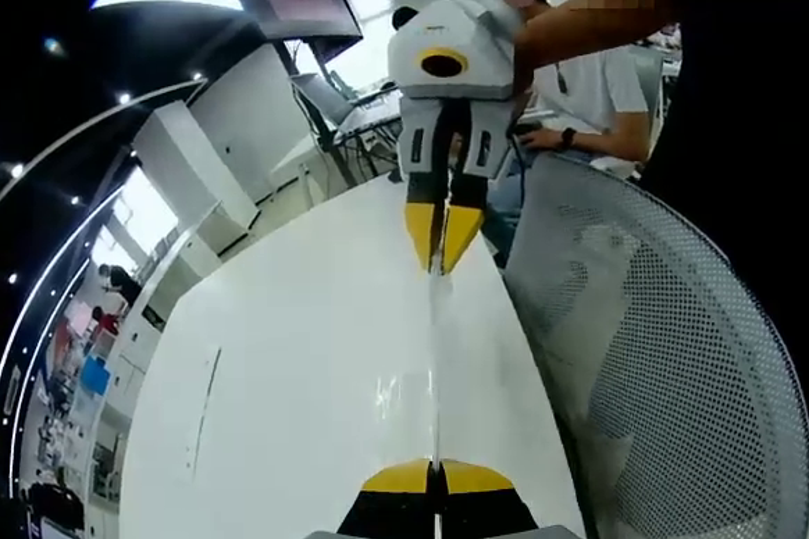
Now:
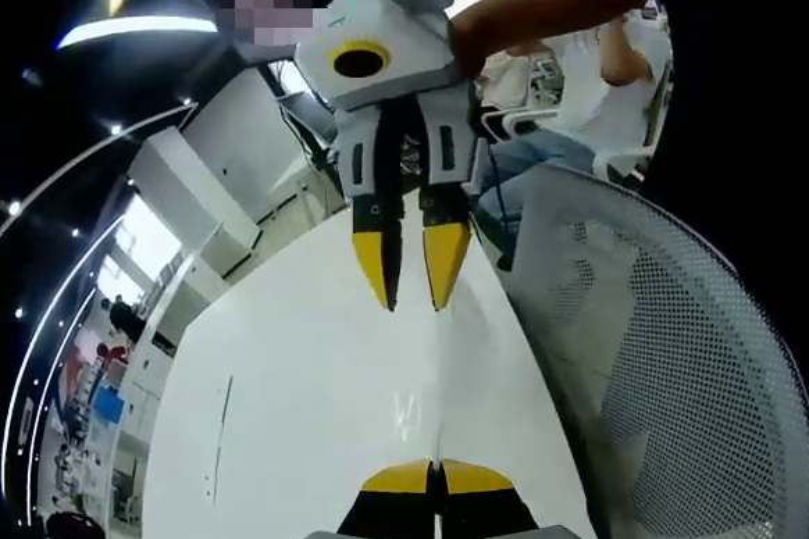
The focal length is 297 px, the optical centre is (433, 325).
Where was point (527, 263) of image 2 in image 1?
[523, 258]
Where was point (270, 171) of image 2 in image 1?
[272, 152]
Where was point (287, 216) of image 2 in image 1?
[285, 198]
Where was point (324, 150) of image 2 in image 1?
[331, 132]
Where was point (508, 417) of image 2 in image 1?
[497, 406]
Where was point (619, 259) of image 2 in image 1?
[619, 254]
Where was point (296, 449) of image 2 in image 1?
[279, 426]
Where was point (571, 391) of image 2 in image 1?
[563, 384]
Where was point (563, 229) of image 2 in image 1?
[566, 223]
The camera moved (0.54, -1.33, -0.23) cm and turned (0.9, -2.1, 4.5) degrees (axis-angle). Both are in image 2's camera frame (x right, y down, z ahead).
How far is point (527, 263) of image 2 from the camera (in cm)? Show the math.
Same point in image 1: (523, 258)
Lens distortion: small
With the camera's turn undone = (523, 258) rotated by (-0.9, 2.1, -4.5) degrees = (529, 255)
Disparity in y = 255 - 263 = -8 px, too small to triangulate
Depth by eye ≈ 31.5 cm
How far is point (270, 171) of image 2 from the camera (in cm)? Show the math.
Same point in image 1: (272, 152)
Lens distortion: too large to triangulate
Depth by eye ≈ 351.4 cm
